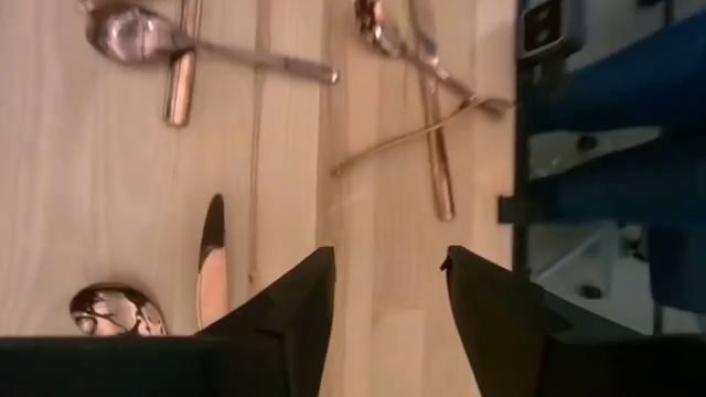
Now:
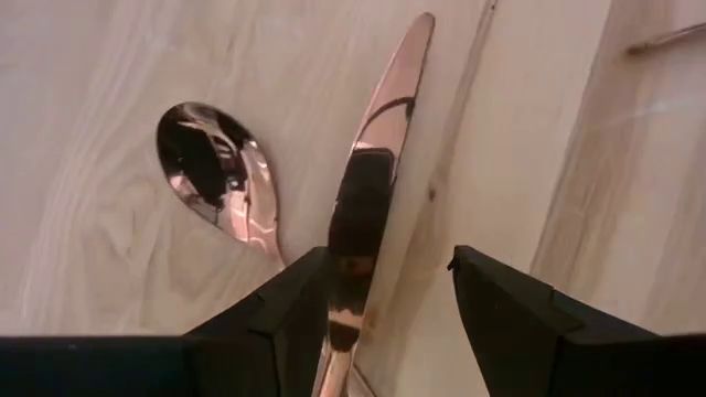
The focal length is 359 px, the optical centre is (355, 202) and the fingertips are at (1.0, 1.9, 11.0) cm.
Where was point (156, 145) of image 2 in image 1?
[69, 316]
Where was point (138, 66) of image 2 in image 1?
[27, 265]
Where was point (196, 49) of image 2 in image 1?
[70, 240]
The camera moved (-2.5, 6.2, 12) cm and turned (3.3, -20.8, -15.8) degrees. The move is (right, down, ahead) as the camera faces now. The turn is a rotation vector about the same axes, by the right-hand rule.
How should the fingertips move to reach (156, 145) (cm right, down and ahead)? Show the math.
Match in image 1: (69, 316)
Lens distortion: small
Without the rotation = (69, 316) rotated by (-3.3, 20.8, 15.8) degrees = (219, 263)
Shift in y = 263 - 145 = 118 px
Pixels from centre = 263 - 202 = 61 px
Depth = (focal length * move down - pixels from centre * move ahead) / shift = (359 * 6.2 - 61 * 12) / 118 = (2225.8 - 732) / 118 = 1493.8 / 118 = 12.7 cm
Right of the camera = (x - centre x) * depth / focal length = (156 - 355) * 12.7 / 359 = -7.0 cm
Down from the camera = (y - centre y) * depth / focal length = (145 - 202) * 12.7 / 359 = -2.0 cm
Offset = (right, down, depth) - fingertips = (-7.0, -2.0, 12.7) - (1.0, 1.9, 11.0) = (-8.0, -3.9, 1.7) cm
Between the fingers? no
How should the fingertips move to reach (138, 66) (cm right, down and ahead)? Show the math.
Match in image 1: (27, 265)
Lens distortion: small
Without the rotation = (27, 265) rotated by (-3.3, 20.8, 15.8) degrees = (205, 213)
Shift in y = 213 - 66 = 147 px
Pixels from centre = 213 - 202 = 11 px
Depth = (focal length * move down - pixels from centre * move ahead) / shift = (359 * 6.2 - 11 * 12) / 147 = (2225.8 - 132) / 147 = 2093.8 / 147 = 14.2 cm
Right of the camera: about -8.7 cm
Down from the camera: about -5.5 cm
Offset = (right, down, depth) - fingertips = (-8.7, -5.5, 14.2) - (1.0, 1.9, 11.0) = (-9.7, -7.4, 3.2) cm
Between the fingers? no
